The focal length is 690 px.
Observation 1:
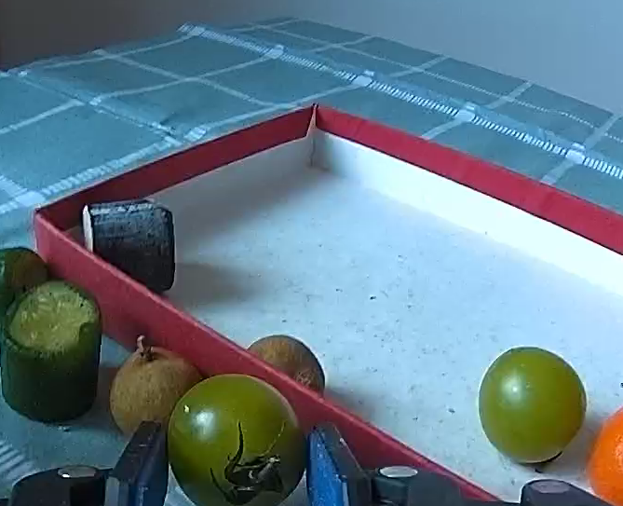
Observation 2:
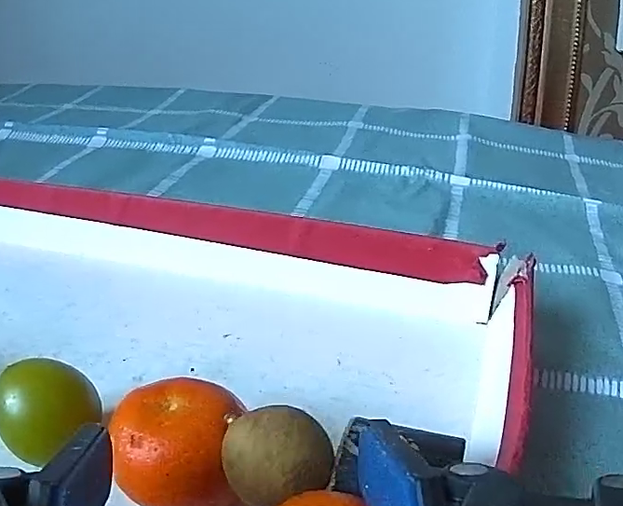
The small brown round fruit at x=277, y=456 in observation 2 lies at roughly 0.173 metres from the camera.
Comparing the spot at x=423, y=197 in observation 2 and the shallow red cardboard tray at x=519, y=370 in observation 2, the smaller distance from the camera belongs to the shallow red cardboard tray at x=519, y=370 in observation 2.
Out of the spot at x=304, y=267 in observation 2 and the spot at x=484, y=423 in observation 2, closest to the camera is the spot at x=484, y=423 in observation 2.
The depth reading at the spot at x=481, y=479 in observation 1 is 0.202 metres.
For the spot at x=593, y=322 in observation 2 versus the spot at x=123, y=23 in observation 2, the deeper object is the spot at x=123, y=23 in observation 2.
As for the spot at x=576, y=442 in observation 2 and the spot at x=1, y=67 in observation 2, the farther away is the spot at x=1, y=67 in observation 2.
